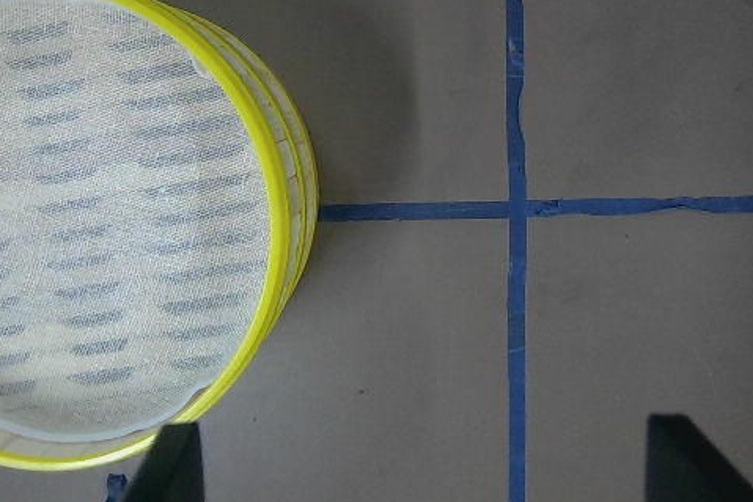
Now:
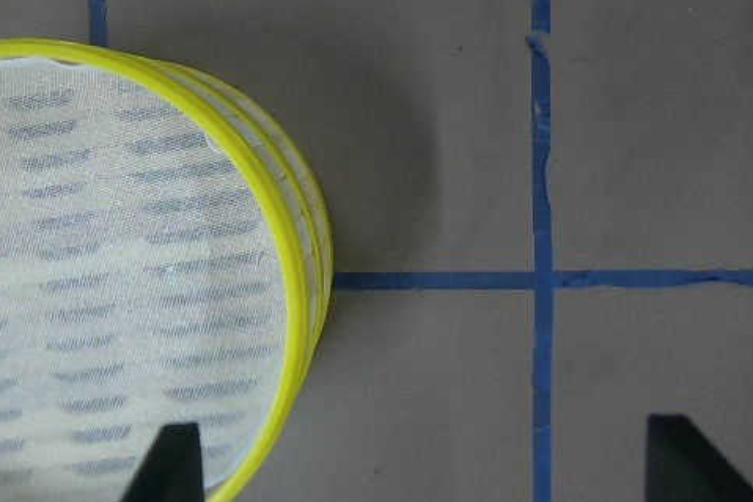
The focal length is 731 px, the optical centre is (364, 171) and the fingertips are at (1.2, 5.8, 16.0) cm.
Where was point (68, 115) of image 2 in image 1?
[63, 46]
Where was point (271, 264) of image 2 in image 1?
[256, 184]
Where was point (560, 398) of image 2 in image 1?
[534, 321]
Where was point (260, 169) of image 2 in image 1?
[246, 93]
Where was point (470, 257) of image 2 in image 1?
[448, 188]
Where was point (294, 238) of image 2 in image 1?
[278, 159]
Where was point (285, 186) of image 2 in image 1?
[269, 111]
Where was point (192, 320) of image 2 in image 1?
[183, 238]
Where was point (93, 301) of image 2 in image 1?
[90, 222]
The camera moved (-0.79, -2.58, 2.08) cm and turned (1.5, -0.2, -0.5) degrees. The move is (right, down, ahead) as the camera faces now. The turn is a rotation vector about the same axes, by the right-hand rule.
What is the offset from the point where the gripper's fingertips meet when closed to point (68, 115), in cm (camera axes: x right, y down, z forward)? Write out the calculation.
Match in image 1: (63, 46)
Lens distortion: small
Without the rotation = (63, 46) rotated by (-1.5, 0.2, 0.5) degrees = (68, 63)
Shift in y = 63 − 115 = -52 px
Pixels from centre = 63 − 171 = -108 px
Depth = (focal length × move down − pixels from centre × move ahead) / shift = (731 × (-2.58) − (-108) × 2.08) / (-52) = (-1885.98 − (-224.64)) / (-52) = -1661.34 / (-52) = 31.9 cm
Right of the camera = (x − centre x) × depth / focal length = (68 − 364) × 31.9 / 731 = -12.9 cm
Down from the camera = (y − centre y) × depth / focal length = (115 − 171) × 31.9 / 731 = -2.4 cm
From the fingertips = (right, down, depth) − fingertips = (-12.9, -2.4, 31.9) − (1.2, 5.8, 16.0) = (-14.1, -8.2, 15.9) cm
Is that point where the fingertips would close? no
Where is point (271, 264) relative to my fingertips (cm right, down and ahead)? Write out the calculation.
Match in image 1: (256, 184)
Lens distortion: small
Without the rotation = (256, 184) rotated by (-1.5, 0.2, 0.5) degrees = (258, 202)
Shift in y = 202 − 264 = -62 px
Pixels from centre = 202 − 171 = 31 px
Depth = (focal length × move down − pixels from centre × move ahead) / shift = (731 × (-2.58) − 31 × 2.08) / (-62) = (-1885.98 − 64.48) / (-62) = -1950.46 / (-62) = 31.5 cm
Right of the camera = (x − centre x) × depth / focal length = (271 − 364) × 31.5 / 731 = -4.0 cm
Down from the camera = (y − centre y) × depth / focal length = (264 − 171) × 31.5 / 731 = 4.0 cm
From the fingertips = (right, down, depth) − fingertips = (-4.0, 4.0, 31.5) − (1.2, 5.8, 16.0) = (-5.2, -1.8, 15.5) cm
Is that point where the fingertips would close? no
